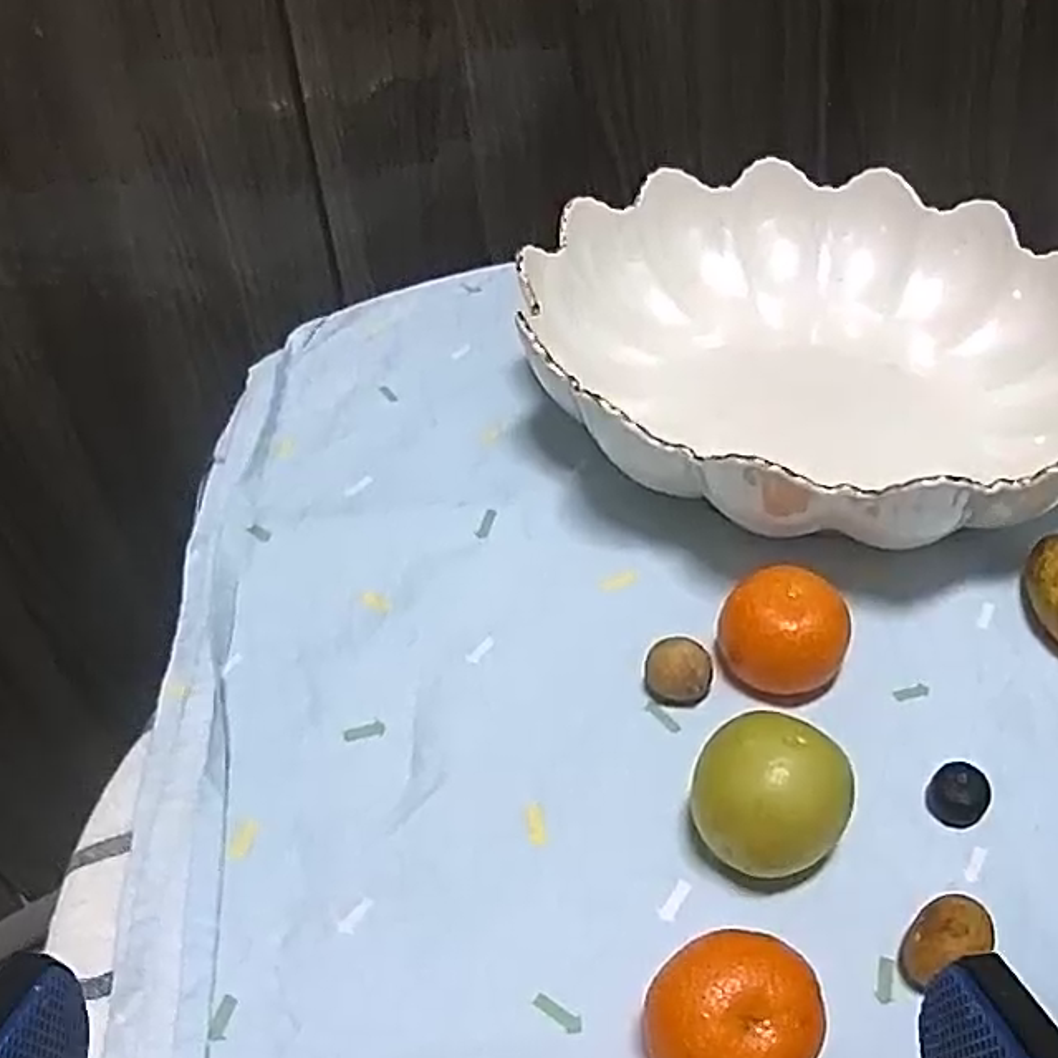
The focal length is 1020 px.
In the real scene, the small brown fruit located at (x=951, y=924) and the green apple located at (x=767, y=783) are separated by 66 mm, point to point.
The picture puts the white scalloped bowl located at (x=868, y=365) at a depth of 459 mm.
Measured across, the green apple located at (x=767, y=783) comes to 46 mm.
